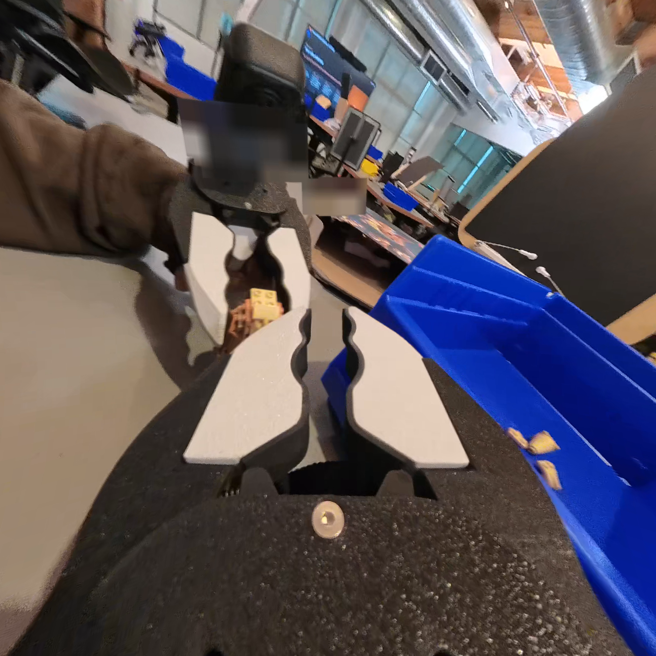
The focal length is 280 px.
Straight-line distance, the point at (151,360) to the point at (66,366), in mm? Close to 49 mm.
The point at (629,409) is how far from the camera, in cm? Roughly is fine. It's 29 cm away.
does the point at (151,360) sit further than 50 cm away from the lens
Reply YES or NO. NO
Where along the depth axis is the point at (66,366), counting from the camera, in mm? Depth: 186 mm.
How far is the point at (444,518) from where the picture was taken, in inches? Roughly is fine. It's 2 in away.
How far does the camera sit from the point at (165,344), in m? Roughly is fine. Around 0.23 m.
